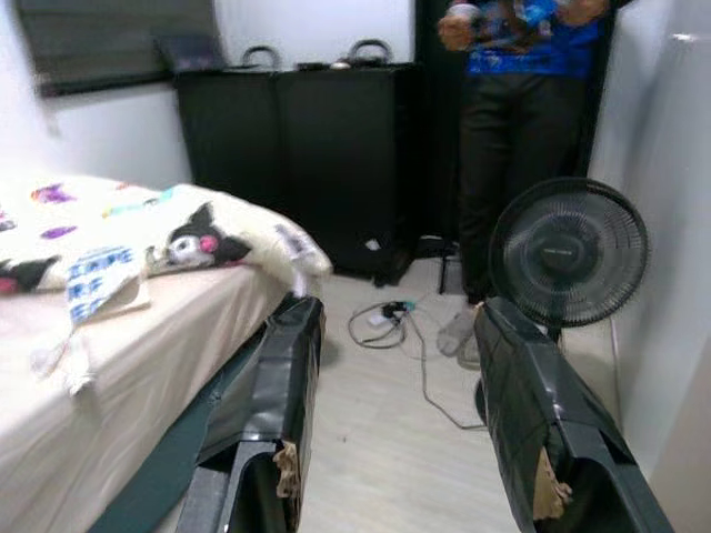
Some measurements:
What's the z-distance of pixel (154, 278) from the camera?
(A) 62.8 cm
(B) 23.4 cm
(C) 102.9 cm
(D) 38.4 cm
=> (C)
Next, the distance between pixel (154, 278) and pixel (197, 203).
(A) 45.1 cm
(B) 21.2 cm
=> (B)
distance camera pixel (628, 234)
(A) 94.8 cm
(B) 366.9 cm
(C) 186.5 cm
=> (A)
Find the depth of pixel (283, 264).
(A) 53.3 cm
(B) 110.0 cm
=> (B)
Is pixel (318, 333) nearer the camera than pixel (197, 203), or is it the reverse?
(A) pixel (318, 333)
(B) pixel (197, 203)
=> (A)
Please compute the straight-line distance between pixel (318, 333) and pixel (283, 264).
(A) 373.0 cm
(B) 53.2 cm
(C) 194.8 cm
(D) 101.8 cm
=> (D)
